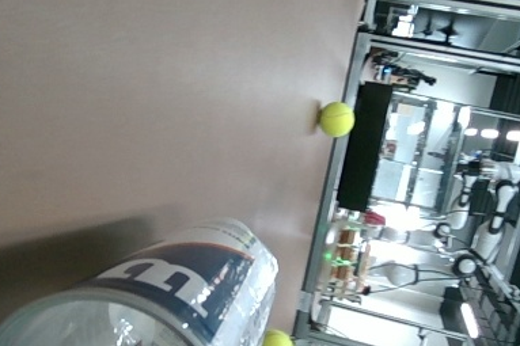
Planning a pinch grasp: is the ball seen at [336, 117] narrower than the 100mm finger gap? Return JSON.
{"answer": true}
